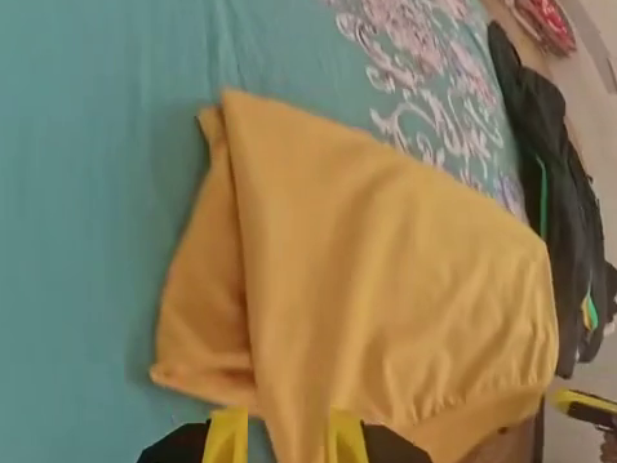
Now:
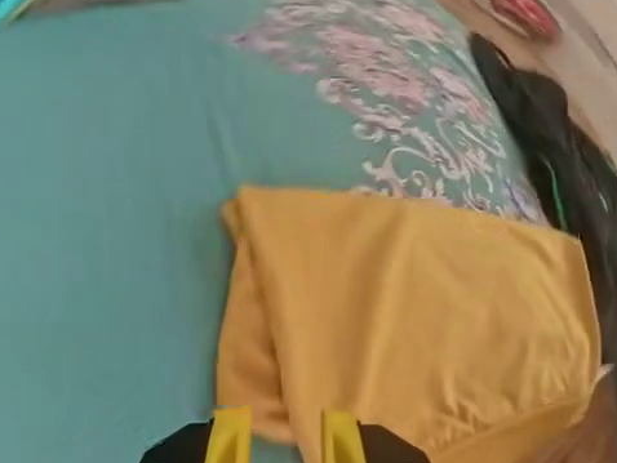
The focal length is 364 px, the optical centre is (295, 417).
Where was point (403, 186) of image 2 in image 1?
[406, 145]
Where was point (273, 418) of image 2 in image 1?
[232, 376]
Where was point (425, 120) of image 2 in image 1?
[437, 86]
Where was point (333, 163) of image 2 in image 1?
[338, 97]
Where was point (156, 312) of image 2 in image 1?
[95, 220]
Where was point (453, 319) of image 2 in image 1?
[435, 297]
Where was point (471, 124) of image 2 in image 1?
[478, 106]
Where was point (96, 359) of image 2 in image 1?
[4, 272]
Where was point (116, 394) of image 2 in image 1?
[25, 323]
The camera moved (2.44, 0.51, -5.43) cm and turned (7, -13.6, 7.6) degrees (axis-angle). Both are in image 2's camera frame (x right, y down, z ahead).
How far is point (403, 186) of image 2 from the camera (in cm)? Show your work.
In image 1: (406, 145)
Lens distortion: too large to triangulate
Estimated depth ~ 35.8 cm
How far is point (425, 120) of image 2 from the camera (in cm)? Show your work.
In image 1: (437, 86)
Lens distortion: too large to triangulate
Estimated depth ~ 39.5 cm
